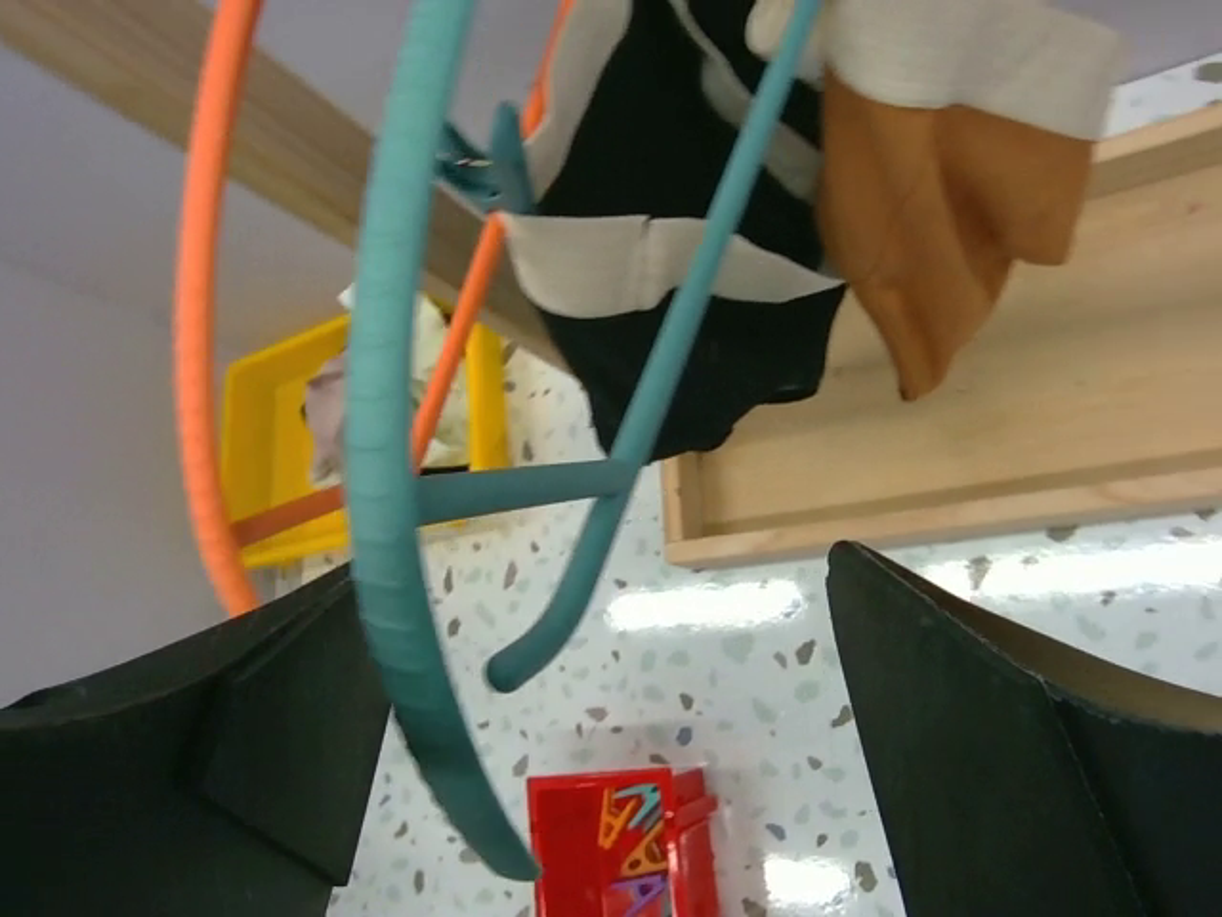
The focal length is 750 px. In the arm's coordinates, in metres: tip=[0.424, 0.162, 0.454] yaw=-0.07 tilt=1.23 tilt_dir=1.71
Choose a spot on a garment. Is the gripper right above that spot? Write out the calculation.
Garment: pixel (587, 258)
Where the gripper would land: (938, 660)
Offset right in the image ≈ -0.043 m
Offset up in the image ≈ 0.111 m
Image right, in the arm's axes = (cos(yaw), sin(yaw)) = (cos(-0.07), sin(-0.07)) = (0.998, -0.070)
Image up, in the arm's axes = (-sin(yaw), cos(yaw)) = (0.070, 0.998)
Move = offset right × image right + offset up × image up = -0.043 × (0.998, -0.070) + 0.111 × (0.070, 0.998) = (-0.035, 0.114) m
New position = tip + move = (0.424, 0.162) + (-0.035, 0.114) = (0.389, 0.276) m
Distance to move = √((-0.035)² + 0.114²) = 0.119 m
Lined up (within 0.02 m)? 0.119 ≥ 0.02, so no
